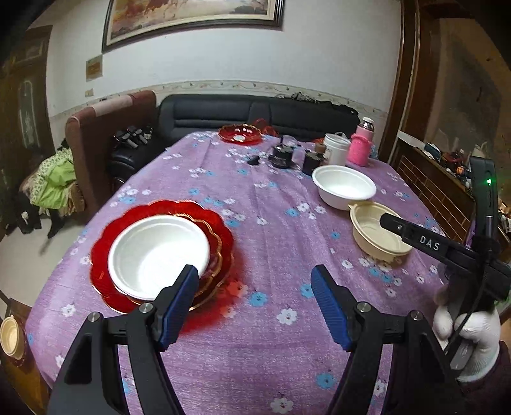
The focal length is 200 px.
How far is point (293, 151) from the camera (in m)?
0.54
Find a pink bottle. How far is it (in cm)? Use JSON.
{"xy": [359, 152], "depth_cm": 61.9}
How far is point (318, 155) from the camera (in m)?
0.52
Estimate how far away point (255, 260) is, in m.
0.29
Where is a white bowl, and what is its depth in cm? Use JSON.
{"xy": [148, 257], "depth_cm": 24.9}
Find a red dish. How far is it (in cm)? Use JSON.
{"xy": [243, 134], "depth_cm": 73.8}
